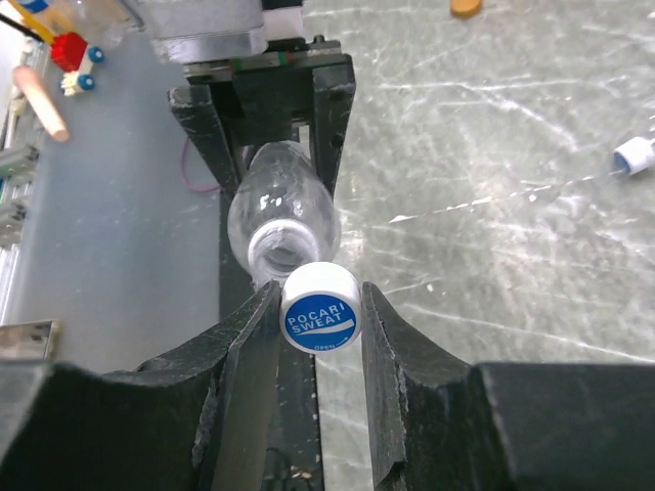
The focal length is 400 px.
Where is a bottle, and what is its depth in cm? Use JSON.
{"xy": [282, 217], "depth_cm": 18.7}
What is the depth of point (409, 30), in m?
0.549
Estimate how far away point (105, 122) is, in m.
0.692
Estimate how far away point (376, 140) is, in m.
0.505
